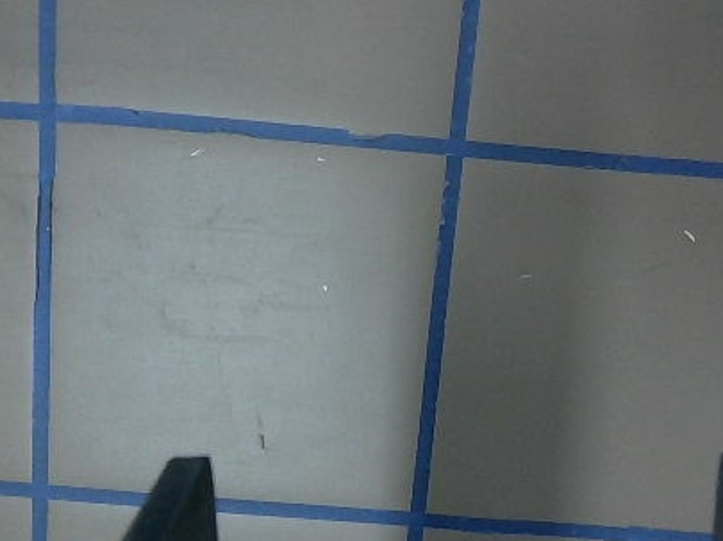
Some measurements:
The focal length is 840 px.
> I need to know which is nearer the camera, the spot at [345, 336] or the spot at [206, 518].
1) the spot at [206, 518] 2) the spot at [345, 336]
1
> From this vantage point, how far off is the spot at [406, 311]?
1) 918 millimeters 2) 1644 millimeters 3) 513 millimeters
3
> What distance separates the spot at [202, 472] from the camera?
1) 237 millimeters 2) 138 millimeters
2
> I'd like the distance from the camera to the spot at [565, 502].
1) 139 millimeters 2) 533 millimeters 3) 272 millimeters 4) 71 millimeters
2
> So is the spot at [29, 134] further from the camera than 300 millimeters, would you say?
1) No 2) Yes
2
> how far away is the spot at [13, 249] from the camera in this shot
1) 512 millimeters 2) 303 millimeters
1
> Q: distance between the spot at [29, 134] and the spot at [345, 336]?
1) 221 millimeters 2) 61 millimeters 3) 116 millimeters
1
